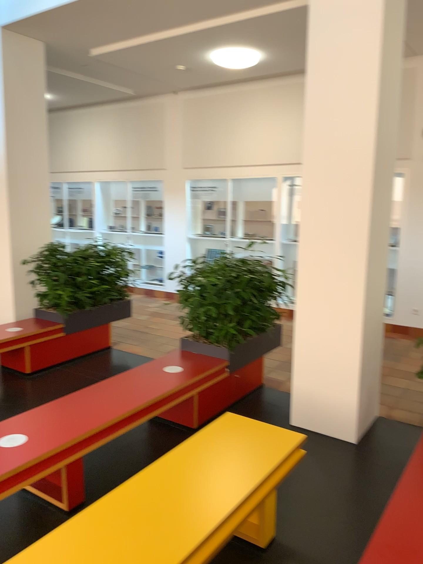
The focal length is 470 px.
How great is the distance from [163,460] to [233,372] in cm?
170

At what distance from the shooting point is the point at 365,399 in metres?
3.56

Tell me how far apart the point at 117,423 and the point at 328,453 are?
4.88ft

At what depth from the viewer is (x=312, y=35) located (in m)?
3.20

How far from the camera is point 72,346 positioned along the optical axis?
4.97 meters

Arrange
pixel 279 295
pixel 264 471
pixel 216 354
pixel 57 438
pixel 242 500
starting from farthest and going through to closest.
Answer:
pixel 279 295 > pixel 216 354 > pixel 57 438 > pixel 264 471 > pixel 242 500

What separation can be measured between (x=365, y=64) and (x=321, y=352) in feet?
6.51

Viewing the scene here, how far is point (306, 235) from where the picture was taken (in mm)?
3387

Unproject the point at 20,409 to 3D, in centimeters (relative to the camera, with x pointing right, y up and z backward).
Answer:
(-163, -114, -400)

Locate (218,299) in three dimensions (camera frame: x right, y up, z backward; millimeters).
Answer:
(60, -192, -3777)

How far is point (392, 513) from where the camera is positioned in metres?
1.92

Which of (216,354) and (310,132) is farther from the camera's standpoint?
(216,354)

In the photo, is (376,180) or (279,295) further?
(279,295)

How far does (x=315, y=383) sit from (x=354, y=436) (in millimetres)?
459

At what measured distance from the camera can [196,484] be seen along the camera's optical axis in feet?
6.84

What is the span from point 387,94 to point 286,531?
2.78 meters

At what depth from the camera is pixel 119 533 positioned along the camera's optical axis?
5.82ft

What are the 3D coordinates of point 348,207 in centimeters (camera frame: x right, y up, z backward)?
(94, 47, -321)

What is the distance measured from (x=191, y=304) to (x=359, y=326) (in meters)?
1.36

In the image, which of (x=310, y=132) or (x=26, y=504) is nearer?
(x=26, y=504)

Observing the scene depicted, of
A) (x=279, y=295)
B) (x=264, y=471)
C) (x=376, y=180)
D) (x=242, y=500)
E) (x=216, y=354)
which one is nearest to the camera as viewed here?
(x=242, y=500)

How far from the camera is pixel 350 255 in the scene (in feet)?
10.7

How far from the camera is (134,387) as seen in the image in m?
3.22
